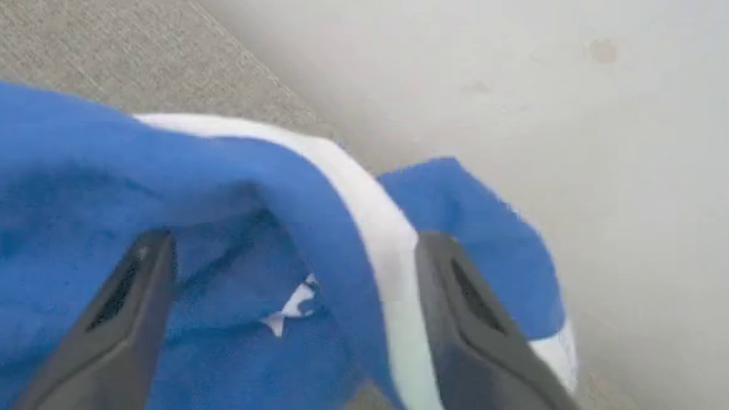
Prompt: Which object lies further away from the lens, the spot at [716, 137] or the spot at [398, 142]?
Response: The spot at [398, 142]

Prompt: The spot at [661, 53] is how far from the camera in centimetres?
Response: Roughly 21.9 cm

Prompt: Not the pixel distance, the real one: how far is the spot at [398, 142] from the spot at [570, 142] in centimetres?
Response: Roughly 8.0 cm

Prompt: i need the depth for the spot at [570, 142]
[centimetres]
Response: Roughly 25.8 cm

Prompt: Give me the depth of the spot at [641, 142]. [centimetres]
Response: Roughly 24.4 cm

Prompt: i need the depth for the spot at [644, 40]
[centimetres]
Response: Roughly 21.9 cm

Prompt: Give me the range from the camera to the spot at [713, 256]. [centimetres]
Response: Roughly 26.1 cm

